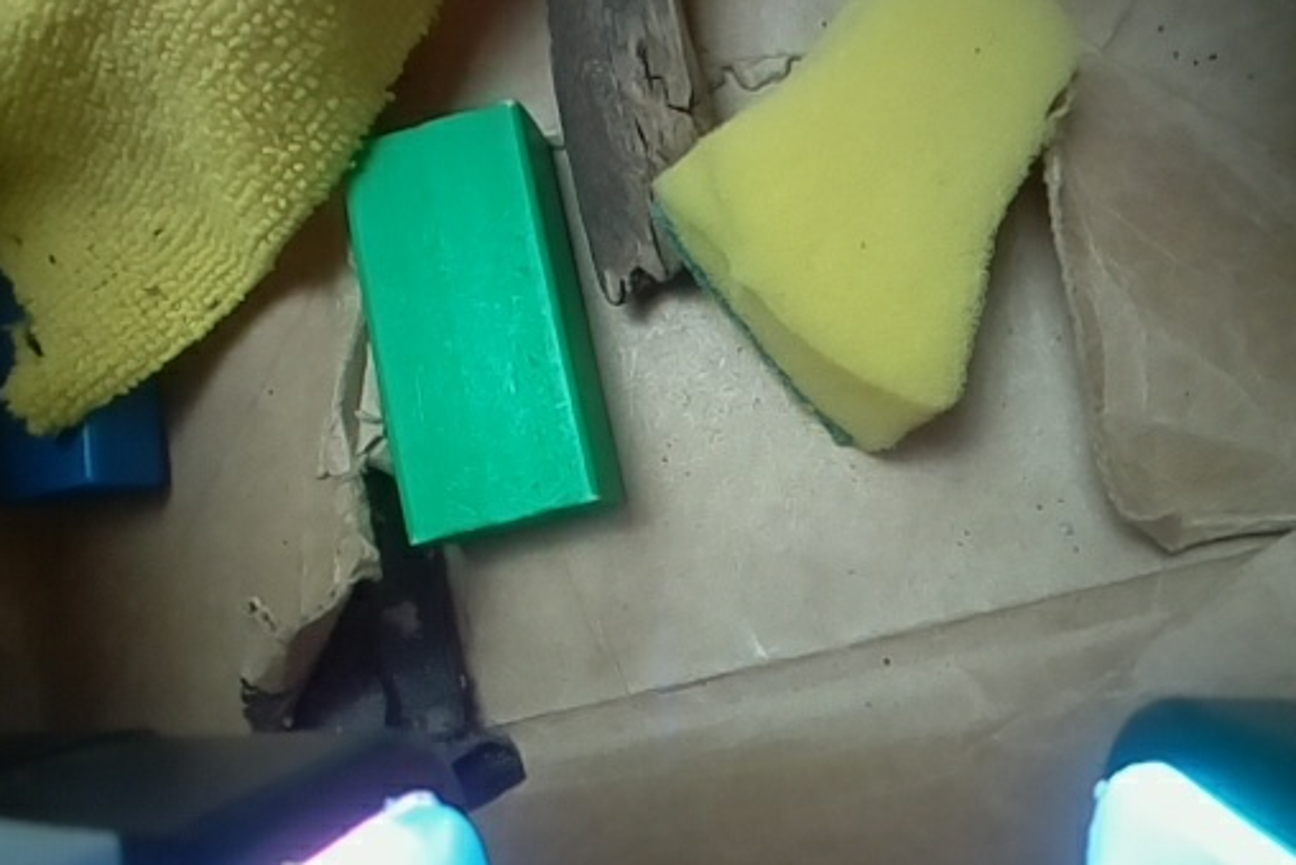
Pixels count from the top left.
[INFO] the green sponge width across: 0.031 metres
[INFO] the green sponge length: 0.060 metres
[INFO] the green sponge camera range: 0.118 metres
